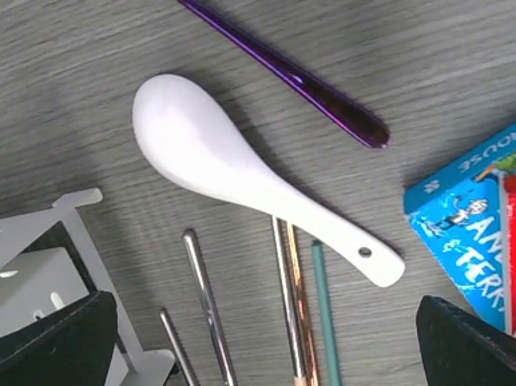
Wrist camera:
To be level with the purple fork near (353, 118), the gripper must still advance 88 mm.
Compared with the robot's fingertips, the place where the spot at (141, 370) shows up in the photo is lower.
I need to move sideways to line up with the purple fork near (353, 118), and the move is 34 mm to the right.
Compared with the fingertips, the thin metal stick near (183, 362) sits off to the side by 47 mm to the left.
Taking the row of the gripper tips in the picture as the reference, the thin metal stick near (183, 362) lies below it.
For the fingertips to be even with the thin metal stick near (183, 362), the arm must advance 53 mm.
